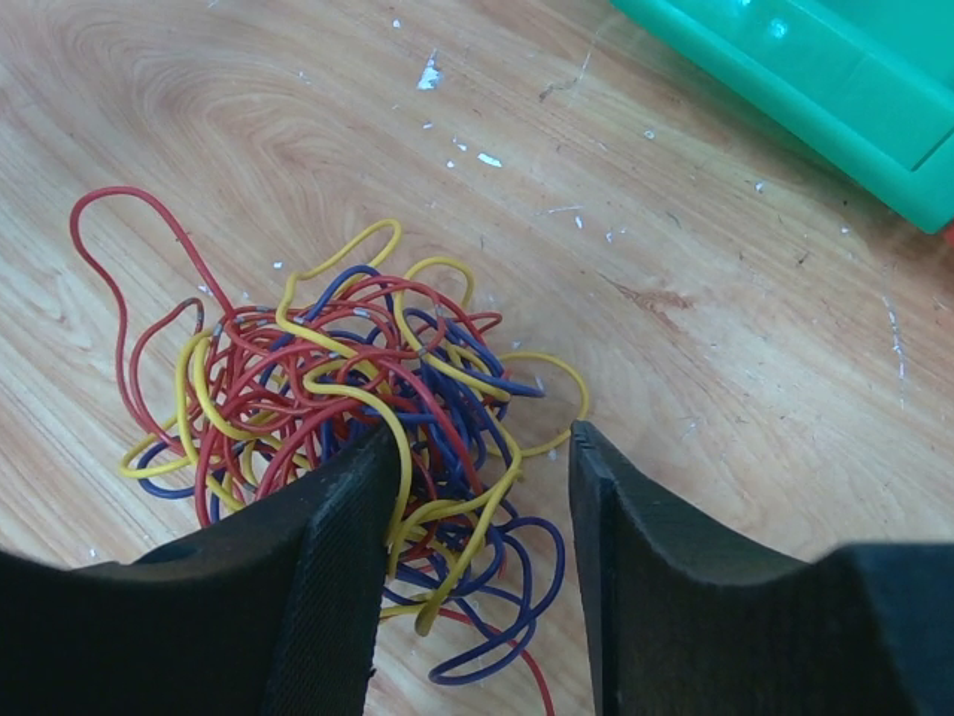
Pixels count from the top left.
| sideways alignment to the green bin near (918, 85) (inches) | 4.3 right |
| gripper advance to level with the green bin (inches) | 2.9 |
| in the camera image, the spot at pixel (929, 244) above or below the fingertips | above |
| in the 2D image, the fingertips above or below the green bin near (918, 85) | below |
